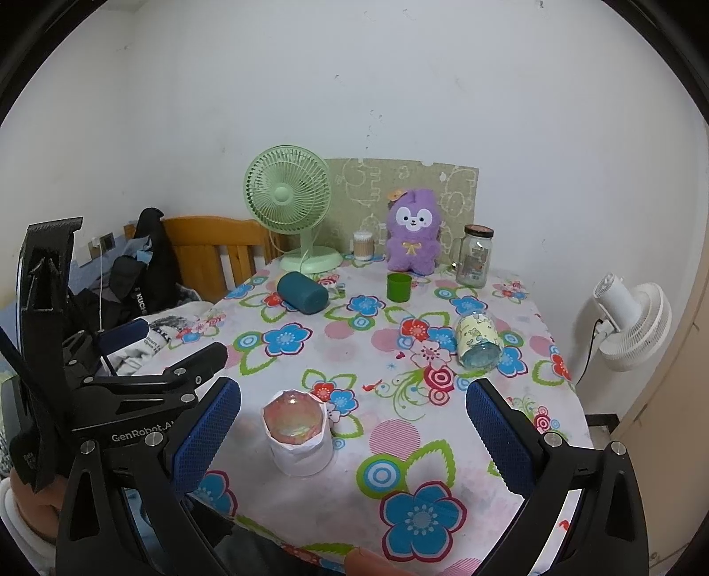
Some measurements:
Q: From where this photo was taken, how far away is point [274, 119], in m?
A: The depth is 0.672 metres.
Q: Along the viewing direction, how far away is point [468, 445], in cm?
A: 26.8 centimetres from the camera.
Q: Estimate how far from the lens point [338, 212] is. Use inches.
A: 30.6 inches.
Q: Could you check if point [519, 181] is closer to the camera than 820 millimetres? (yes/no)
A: Yes
